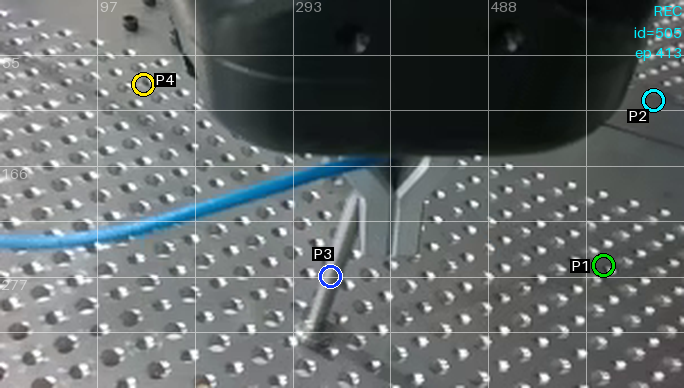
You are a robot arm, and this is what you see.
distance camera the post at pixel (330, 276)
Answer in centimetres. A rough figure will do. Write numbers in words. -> twenty-eight centimetres
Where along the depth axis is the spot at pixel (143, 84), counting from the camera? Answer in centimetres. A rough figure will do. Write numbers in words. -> forty centimetres
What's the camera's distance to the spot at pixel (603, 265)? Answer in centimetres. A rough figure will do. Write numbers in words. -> thirty-eight centimetres
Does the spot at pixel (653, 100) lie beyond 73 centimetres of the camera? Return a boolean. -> false
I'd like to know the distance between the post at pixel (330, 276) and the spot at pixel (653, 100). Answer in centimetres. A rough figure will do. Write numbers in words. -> thirty-four centimetres
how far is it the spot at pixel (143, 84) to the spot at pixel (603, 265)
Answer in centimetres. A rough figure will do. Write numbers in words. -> twenty-eight centimetres
